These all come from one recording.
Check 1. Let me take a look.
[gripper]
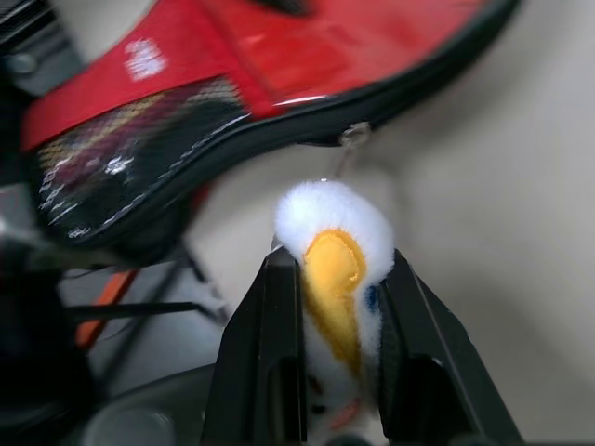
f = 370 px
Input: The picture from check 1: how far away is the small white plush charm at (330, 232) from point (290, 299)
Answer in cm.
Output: about 1.7 centimeters
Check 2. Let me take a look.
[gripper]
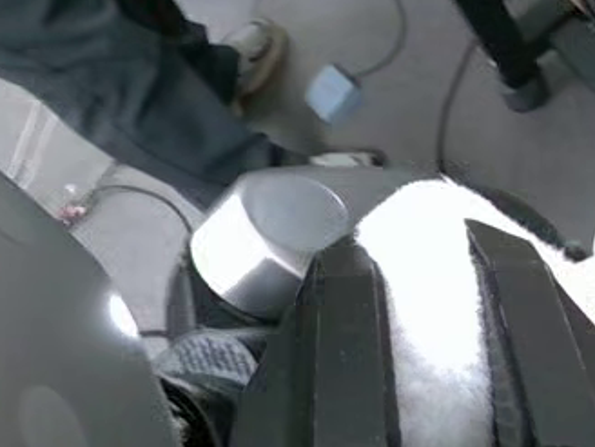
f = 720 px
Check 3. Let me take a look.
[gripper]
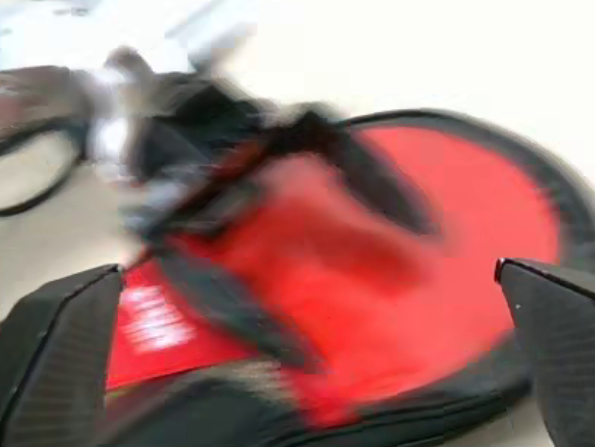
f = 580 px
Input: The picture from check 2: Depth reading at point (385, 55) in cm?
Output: about 113.5 centimeters
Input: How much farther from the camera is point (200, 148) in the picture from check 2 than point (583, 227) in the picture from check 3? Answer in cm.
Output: 65.2 centimeters
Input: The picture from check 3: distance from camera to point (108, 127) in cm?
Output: about 20.8 centimeters
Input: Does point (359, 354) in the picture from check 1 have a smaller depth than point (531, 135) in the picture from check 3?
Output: yes
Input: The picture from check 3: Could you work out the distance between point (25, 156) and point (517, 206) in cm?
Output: about 27.3 centimeters
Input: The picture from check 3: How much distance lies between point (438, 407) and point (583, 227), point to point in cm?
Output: about 10.2 centimeters
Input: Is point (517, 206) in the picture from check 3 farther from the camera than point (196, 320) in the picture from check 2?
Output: no
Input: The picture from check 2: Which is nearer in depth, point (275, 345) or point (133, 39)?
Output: point (275, 345)
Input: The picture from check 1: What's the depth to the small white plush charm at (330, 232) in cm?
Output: about 7.5 centimeters
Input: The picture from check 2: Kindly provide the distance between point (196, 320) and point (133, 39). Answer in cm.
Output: about 50.2 centimeters
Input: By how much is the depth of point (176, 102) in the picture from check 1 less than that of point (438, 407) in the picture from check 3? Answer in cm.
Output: 2.6 centimeters
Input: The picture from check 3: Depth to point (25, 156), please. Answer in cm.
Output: about 33.5 centimeters
